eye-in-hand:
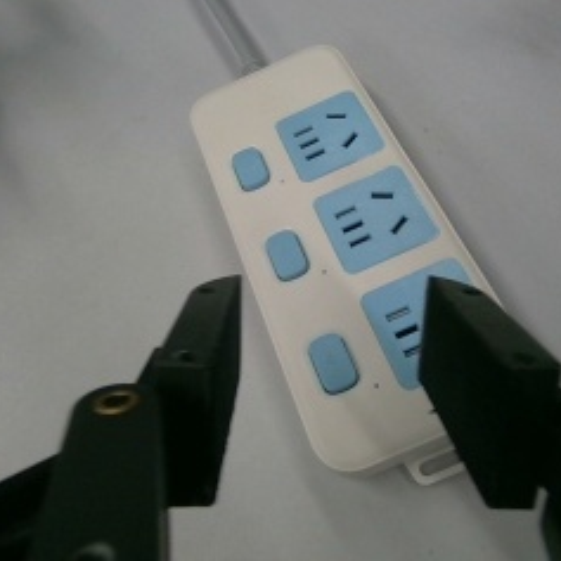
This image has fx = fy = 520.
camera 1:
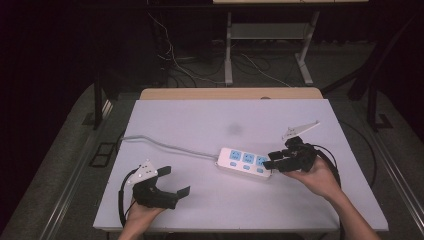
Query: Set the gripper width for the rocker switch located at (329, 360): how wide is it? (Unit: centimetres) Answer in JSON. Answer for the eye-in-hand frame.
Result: {"result_cm": 1.2}
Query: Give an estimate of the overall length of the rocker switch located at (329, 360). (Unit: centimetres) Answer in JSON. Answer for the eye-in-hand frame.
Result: {"result_cm": 1.9}
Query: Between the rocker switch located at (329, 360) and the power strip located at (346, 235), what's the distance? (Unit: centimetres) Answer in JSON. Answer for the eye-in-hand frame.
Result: {"result_cm": 4.5}
